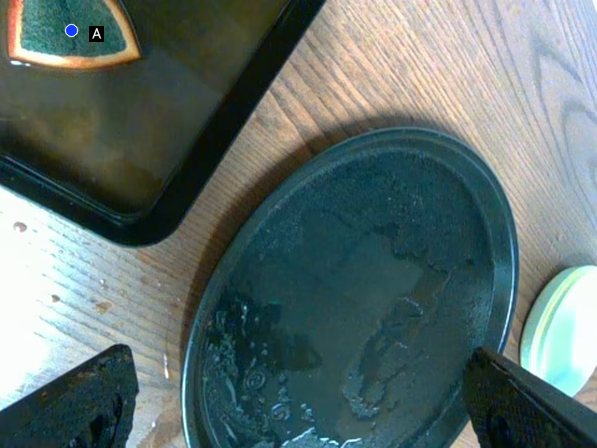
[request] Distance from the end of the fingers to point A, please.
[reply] Around 18.2cm.
